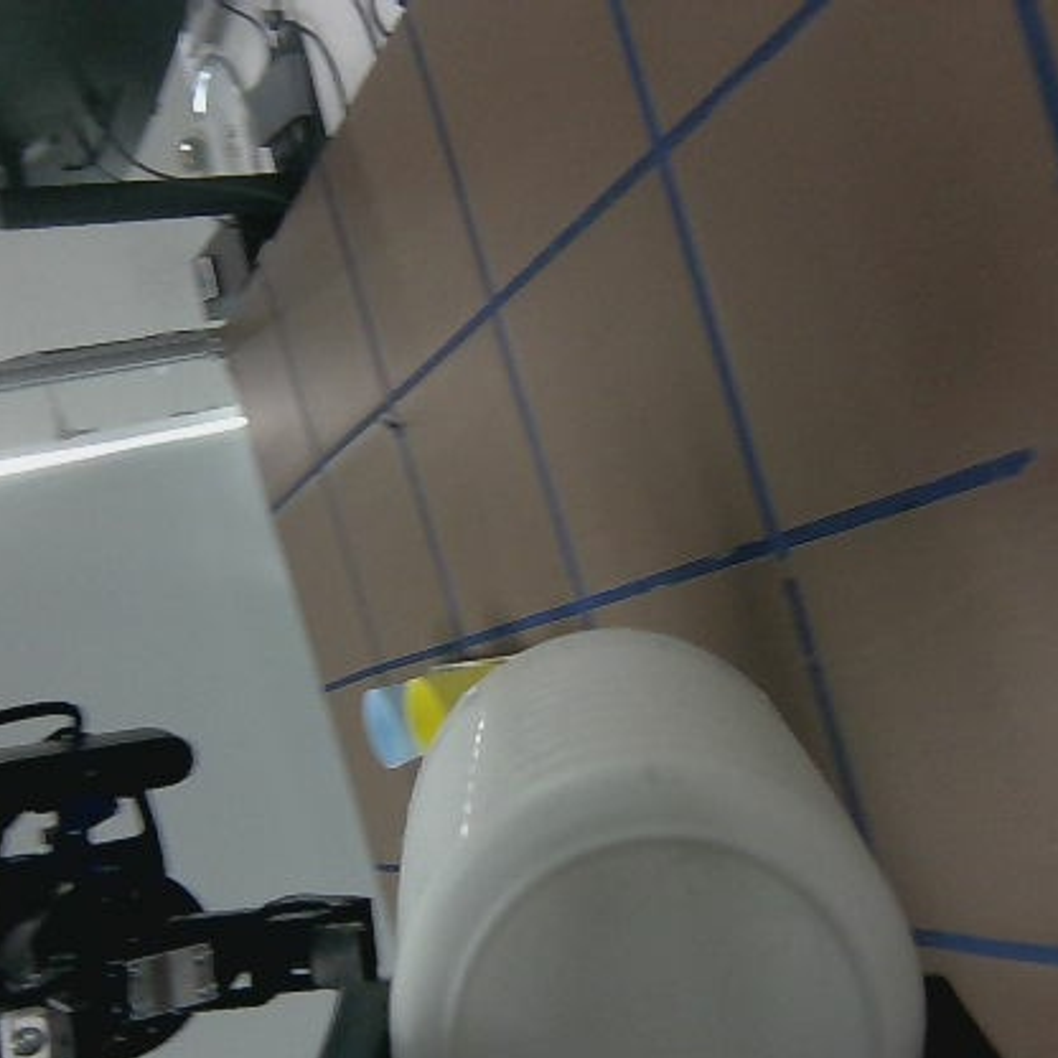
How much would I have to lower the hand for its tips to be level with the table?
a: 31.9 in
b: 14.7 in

b

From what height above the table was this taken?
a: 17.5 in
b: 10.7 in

a

